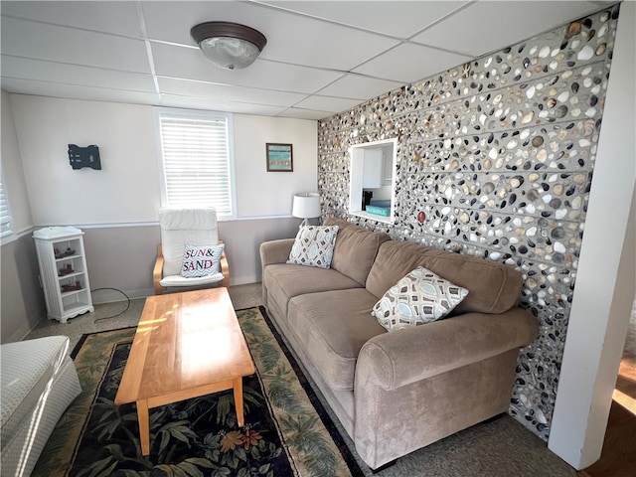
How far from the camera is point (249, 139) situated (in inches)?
149

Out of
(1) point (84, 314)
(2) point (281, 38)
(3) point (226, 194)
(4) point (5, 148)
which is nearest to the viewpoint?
(2) point (281, 38)

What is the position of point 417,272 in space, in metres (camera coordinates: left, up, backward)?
(-0.64, -0.22, -1.92)

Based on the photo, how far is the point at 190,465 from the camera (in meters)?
1.50

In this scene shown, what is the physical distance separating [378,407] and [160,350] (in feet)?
4.19

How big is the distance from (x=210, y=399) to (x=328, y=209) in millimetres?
2677

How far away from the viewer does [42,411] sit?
5.08 feet

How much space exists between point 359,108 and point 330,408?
279 cm

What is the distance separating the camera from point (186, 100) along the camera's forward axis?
3049 millimetres

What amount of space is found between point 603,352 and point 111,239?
163 inches

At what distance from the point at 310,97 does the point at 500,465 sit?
119 inches

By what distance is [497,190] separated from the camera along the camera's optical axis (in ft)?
6.07

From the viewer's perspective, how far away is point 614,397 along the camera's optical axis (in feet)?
6.59

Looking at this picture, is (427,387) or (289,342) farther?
(289,342)

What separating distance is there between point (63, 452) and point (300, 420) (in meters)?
1.24

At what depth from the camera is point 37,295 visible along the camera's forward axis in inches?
115

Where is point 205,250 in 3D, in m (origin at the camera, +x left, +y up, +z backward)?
(1.22, -0.13, -3.24)

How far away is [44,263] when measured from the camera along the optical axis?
2803 mm

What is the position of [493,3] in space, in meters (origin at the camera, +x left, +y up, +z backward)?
(-0.76, 1.02, -1.30)

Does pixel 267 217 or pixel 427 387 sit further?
pixel 267 217

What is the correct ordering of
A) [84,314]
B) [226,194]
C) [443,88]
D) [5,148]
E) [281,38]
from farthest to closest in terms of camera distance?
[226,194]
[84,314]
[5,148]
[443,88]
[281,38]

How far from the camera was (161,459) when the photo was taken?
153cm

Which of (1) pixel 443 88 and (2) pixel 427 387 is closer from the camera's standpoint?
(2) pixel 427 387
